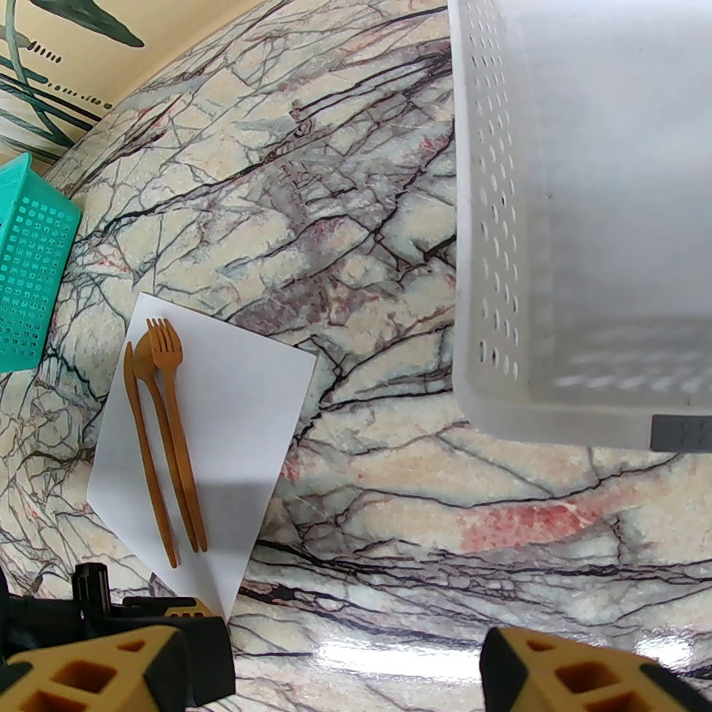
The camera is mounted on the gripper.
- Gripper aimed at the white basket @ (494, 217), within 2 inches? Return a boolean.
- false
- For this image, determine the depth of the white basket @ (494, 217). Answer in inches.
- 7.2 inches
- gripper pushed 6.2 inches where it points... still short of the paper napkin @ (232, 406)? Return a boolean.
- true
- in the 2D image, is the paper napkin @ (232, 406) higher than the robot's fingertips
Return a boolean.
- true
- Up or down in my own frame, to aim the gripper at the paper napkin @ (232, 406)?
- down
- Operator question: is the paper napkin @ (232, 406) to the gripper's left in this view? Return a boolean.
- true
